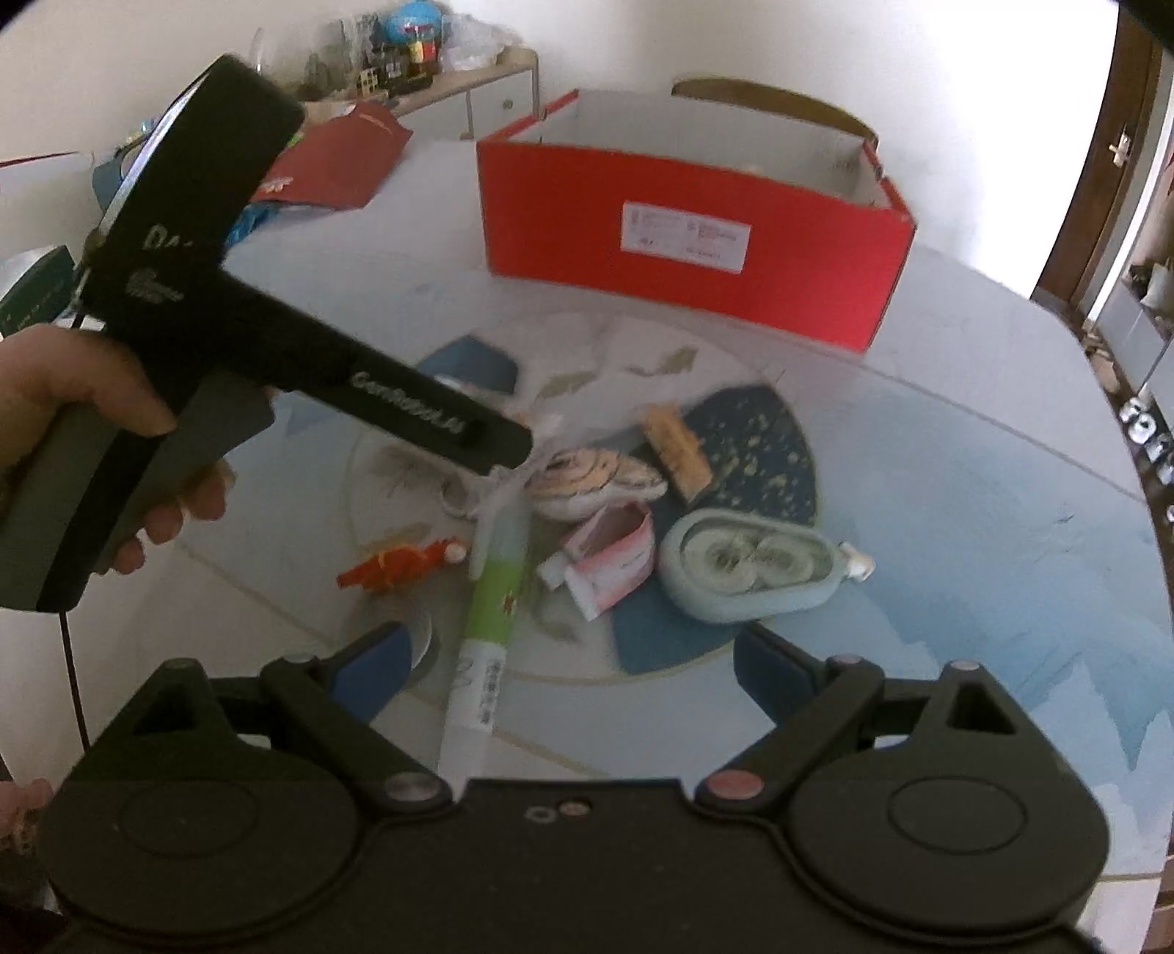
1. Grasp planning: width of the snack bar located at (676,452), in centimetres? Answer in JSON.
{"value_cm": 2.1}
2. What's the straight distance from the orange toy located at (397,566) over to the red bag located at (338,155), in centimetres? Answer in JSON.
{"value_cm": 54.1}
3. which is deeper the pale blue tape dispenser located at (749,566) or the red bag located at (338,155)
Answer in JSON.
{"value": "red bag"}
